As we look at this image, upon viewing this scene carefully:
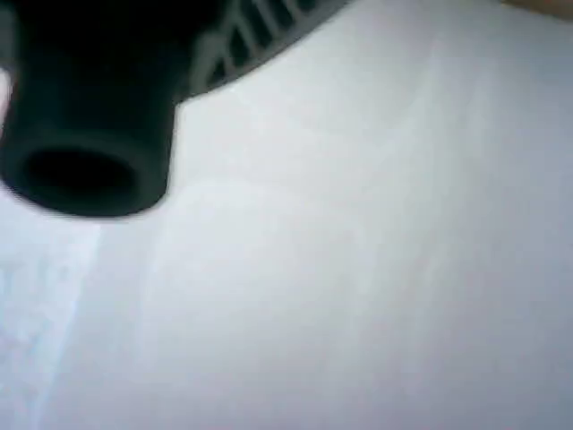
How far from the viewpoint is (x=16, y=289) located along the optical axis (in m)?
0.240

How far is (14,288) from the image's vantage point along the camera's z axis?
0.240m

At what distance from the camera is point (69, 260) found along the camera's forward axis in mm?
239

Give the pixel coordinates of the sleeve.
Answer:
(84, 134)

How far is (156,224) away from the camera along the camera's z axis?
0.239m
